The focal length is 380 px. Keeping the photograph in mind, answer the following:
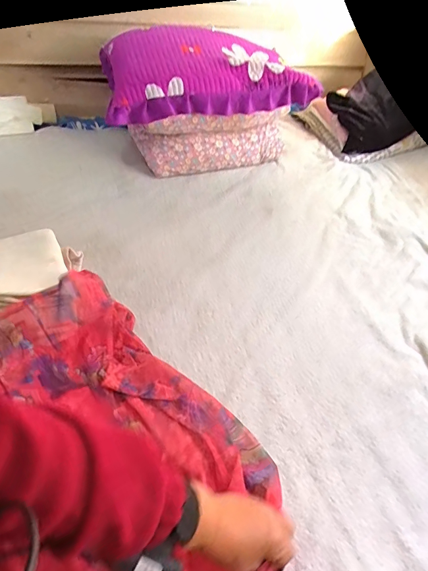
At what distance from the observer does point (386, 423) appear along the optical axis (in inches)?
27.87

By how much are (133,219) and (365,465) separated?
0.79 m

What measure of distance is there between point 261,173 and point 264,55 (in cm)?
34.9

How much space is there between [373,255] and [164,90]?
70.9cm

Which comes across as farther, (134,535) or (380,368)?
(380,368)

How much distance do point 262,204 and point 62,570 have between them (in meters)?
0.94

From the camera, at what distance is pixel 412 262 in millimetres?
1006

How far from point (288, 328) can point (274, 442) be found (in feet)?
0.83

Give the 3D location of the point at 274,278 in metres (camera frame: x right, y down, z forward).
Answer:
(0.146, -0.017, 0.931)

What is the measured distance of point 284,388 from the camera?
2.406ft

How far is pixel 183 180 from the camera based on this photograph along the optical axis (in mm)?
1155

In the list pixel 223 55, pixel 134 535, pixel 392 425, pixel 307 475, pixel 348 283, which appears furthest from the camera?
pixel 223 55

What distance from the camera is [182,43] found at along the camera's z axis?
1098 millimetres

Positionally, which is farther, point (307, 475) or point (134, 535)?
point (307, 475)

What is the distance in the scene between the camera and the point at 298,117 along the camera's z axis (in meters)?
1.43

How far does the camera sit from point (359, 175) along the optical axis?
4.130ft

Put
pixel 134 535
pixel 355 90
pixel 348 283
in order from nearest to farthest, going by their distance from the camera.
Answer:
pixel 134 535
pixel 348 283
pixel 355 90

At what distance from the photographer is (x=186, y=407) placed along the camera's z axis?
2.185 feet

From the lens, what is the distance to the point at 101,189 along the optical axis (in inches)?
42.52

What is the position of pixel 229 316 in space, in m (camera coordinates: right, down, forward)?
(0.034, 0.067, 0.840)

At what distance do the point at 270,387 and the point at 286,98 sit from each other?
0.81m

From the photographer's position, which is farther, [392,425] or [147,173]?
[147,173]

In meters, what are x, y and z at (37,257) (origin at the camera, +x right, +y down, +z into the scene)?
(-0.339, -0.054, 0.735)
